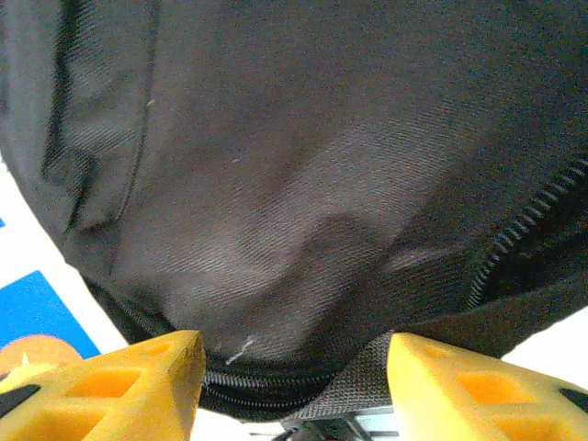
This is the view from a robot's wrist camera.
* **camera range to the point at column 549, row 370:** 23.0 centimetres.
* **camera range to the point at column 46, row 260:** 73.1 centimetres.
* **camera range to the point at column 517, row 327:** 8.5 centimetres.
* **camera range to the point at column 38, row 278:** 71.0 centimetres.
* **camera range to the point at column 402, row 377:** 8.4 centimetres.
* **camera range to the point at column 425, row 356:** 7.7 centimetres.
